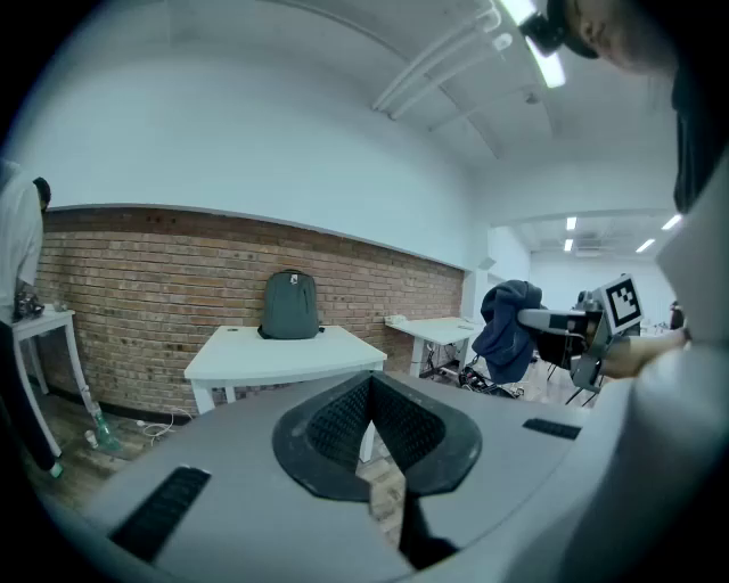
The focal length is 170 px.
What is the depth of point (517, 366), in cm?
20.9
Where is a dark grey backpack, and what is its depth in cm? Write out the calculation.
Position in the image: (289, 301)
Opposite edges: (264, 304), (316, 304)
Span in the image = 316 − 264 = 52 px
Physical span ≈ 27.9 cm
Depth = focal length × physical span / span in the image = 170 × 27.9 / 52 = 91.2 cm
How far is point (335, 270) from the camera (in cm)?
125.9
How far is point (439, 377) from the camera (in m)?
1.957
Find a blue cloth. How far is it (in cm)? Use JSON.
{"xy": [505, 343], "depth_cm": 22.3}
